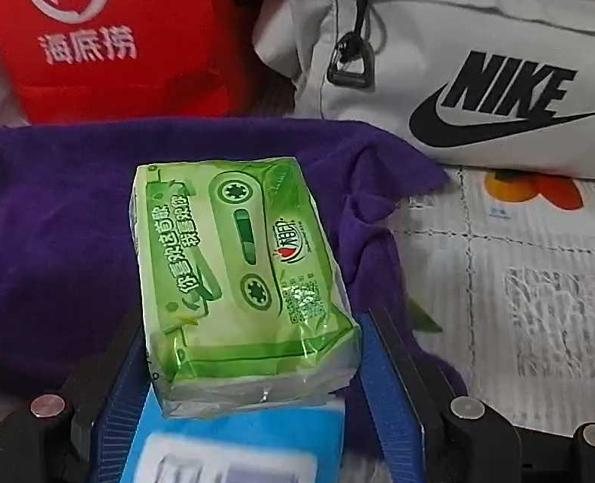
Q: how far away is the point at (417, 154) from the camera in this shot
A: Around 30.3 cm.
Q: What's the camera's distance to the point at (83, 186)?
A: 33.3 cm.
Q: Is the point at (286, 478) at a shallower depth than the point at (590, 112)?
A: Yes.
Q: Is the point at (17, 83) out past 30 cm from the camera?
A: Yes.
Q: Does the point at (552, 138) lie beyond 58 cm of the camera?
A: No.
